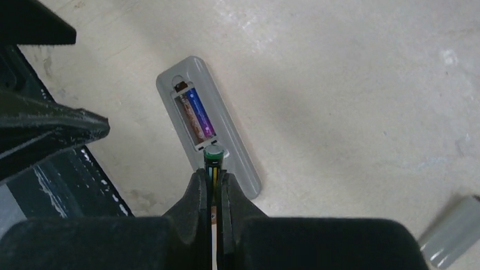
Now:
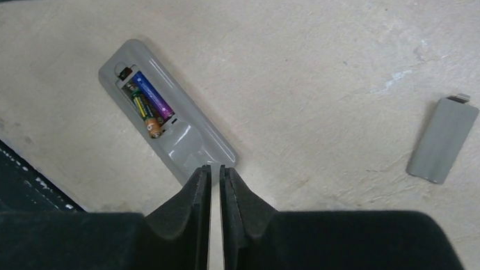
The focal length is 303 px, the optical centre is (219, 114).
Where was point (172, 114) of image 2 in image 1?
[213, 135]
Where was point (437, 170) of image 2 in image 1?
[443, 257]
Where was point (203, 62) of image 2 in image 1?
[253, 93]
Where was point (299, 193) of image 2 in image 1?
hidden
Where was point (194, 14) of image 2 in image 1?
[256, 47]
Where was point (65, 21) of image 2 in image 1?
[138, 19]
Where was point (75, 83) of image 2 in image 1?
[133, 78]
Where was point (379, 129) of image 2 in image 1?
[398, 202]
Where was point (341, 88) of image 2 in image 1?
[374, 155]
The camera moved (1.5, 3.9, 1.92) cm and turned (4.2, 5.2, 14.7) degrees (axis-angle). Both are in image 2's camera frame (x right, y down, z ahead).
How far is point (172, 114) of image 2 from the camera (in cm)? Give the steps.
Match in image 1: (213, 135)
Lens distortion: small
Corrected for the turn = (213, 135) rotated by (-4.2, -5.2, -14.7) degrees = (194, 162)
Parallax in y = 162 - 114 = 48 px
Pixels from centre = 162 - 114 = 48 px
Depth = (focal length · move down - pixels from centre · move ahead) / parallax = (303 · 3.9 - 48 · 1.92) / 48 = (1181.7 - 92.16) / 48 = 1089.54 / 48 = 22.7 cm
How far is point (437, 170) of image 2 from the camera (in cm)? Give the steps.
Match in image 1: (443, 257)
Lens distortion: small
Corrected for the turn = (443, 257) rotated by (-4.2, -5.2, -14.7) degrees = (439, 217)
Parallax in y = 217 - 170 = 47 px
Pixels from centre = 217 - 114 = 103 px
Depth = (focal length · move down - pixels from centre · move ahead) / parallax = (303 · 3.9 - 103 · 1.92) / 47 = (1181.7 - 197.76) / 47 = 983.94 / 47 = 20.9 cm
